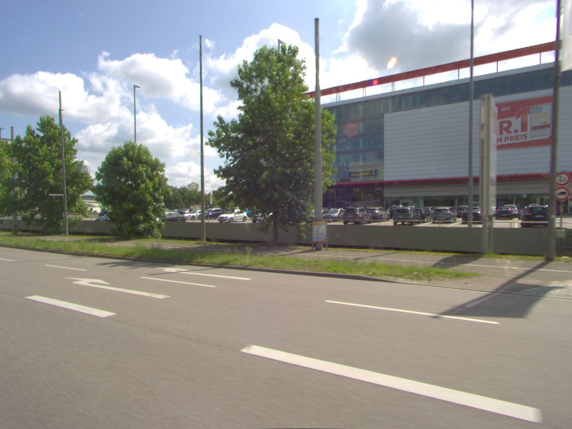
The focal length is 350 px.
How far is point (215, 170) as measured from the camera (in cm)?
1846

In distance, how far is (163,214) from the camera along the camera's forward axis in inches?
1034

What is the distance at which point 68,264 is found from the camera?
1410 centimetres

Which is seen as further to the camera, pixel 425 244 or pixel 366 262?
pixel 425 244

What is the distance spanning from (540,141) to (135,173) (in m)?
64.6

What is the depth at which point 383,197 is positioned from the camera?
244 feet

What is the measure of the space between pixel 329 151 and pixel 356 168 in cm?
6157

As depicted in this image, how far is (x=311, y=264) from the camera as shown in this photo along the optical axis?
11.4 metres

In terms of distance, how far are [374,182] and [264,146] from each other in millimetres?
55194

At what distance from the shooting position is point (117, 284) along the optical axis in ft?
29.8

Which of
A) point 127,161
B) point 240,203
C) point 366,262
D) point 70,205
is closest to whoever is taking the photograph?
point 366,262

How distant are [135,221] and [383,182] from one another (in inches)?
2098

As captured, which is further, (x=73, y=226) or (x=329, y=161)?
(x=73, y=226)

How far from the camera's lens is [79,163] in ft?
111

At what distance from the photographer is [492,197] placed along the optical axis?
12512mm

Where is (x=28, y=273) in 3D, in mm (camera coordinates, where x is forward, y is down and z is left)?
(11318, 1789, 8051)

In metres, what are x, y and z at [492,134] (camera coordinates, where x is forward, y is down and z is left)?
(12.37, -2.75, -7.42)

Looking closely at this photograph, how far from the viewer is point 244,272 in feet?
36.2

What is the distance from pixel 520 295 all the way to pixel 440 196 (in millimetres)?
65863

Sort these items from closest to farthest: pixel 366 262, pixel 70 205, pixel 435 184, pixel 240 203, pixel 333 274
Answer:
pixel 333 274 → pixel 366 262 → pixel 240 203 → pixel 70 205 → pixel 435 184

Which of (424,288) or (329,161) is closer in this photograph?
(424,288)

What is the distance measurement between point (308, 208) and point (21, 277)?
11.9 metres

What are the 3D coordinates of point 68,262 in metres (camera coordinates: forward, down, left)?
(14.47, 1.87, 8.71)
